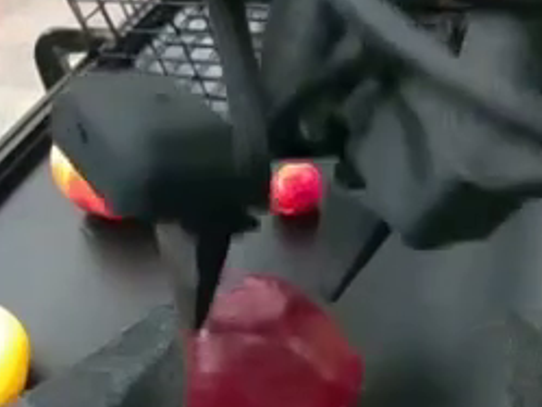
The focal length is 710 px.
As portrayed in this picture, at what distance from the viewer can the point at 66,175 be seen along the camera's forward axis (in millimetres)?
448

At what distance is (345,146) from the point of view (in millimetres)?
239

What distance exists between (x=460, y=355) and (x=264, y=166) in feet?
0.588

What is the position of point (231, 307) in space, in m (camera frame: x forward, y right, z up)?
(0.305, -0.017, -0.045)

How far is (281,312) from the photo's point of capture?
0.301 m

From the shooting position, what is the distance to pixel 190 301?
26.6 centimetres

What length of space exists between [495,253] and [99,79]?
0.260m

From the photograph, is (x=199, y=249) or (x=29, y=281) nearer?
(x=199, y=249)

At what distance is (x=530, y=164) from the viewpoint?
7.97 inches

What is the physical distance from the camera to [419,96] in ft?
0.691

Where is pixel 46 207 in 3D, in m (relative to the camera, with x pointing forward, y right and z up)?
(0.499, -0.157, -0.003)

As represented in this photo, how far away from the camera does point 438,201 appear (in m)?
0.204

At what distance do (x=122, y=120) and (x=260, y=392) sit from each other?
147mm

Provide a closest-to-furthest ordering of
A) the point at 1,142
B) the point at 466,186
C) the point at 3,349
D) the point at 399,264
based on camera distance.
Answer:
1. the point at 466,186
2. the point at 3,349
3. the point at 399,264
4. the point at 1,142

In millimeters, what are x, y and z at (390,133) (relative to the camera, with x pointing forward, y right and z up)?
(219, 37, 22)

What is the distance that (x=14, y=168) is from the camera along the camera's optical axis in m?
0.533

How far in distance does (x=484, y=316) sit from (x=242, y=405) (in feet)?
0.463

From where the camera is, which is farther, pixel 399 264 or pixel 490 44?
pixel 490 44

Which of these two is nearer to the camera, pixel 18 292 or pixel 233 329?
pixel 233 329

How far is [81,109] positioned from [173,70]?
422 millimetres

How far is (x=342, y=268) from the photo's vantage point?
32.0 centimetres

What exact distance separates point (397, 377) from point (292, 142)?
0.158m

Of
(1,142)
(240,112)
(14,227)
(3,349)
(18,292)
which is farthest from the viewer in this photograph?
(1,142)
